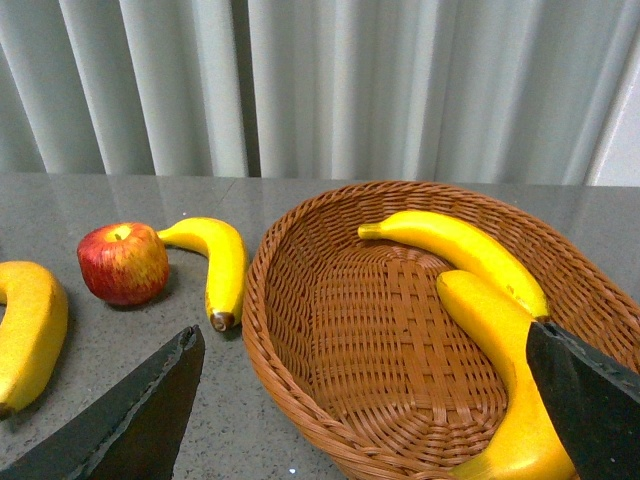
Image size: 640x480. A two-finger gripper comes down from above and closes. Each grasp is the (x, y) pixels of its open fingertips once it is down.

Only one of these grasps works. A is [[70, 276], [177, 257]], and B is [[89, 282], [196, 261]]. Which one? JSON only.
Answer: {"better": "A", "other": "slips"}

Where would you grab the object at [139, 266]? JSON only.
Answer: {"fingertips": [[72, 270], [175, 256]]}

